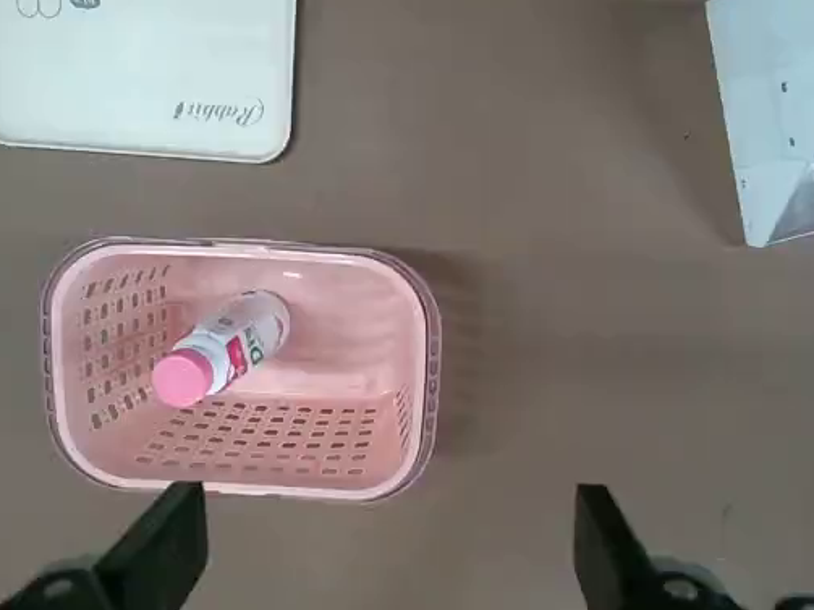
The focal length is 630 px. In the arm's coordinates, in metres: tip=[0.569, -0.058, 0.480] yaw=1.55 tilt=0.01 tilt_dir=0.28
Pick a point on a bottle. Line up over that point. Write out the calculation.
Bottle: pixel (248, 332)
Where the gripper would land: (422, 299)
Gap right in the picture ≈ -0.144 m
Gap up in the picture ≈ -0.035 m
Picture right, in the arm's axes = (cos(yaw), sin(yaw)) = (cos(1.55), sin(1.55)) = (0.021, 1.000)
Picture up, in the arm's axes = (-sin(yaw), cos(yaw)) = (-1.000, 0.021)
Move = gap right * picture right + gap up * picture up = -0.144 * (0.021, 1.000) + (-0.035) * (-1.000, 0.021) = (0.032, -0.145) m
New position = tip + move = (0.569, -0.058) + (0.032, -0.145) = (0.601, -0.203) m
Distance to move = sqrt(0.032^2 + (-0.145)^2) = 0.148 m
Already lined up (within 0.02 m)? 0.148 >= 0.02, so no
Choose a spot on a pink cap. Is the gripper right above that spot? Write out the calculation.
Pink cap: pixel (183, 377)
Where the gripper would land: (422, 299)
Gap right in the picture ≈ -0.166 m
Gap up in the picture ≈ -0.049 m
Picture right, in the arm's axes = (cos(yaw), sin(yaw)) = (cos(1.55), sin(1.55)) = (0.021, 1.000)
Picture up, in the arm's axes = (-sin(yaw), cos(yaw)) = (-1.000, 0.021)
Move = gap right * picture right + gap up * picture up = -0.166 * (0.021, 1.000) + (-0.049) * (-1.000, 0.021) = (0.046, -0.167) m
New position = tip + move = (0.569, -0.058) + (0.046, -0.167) = (0.615, -0.225) m
Distance to move = sqrt(0.046^2 + (-0.167)^2) = 0.173 m
Lined up (within 0.02 m)? 0.173 >= 0.02, so no
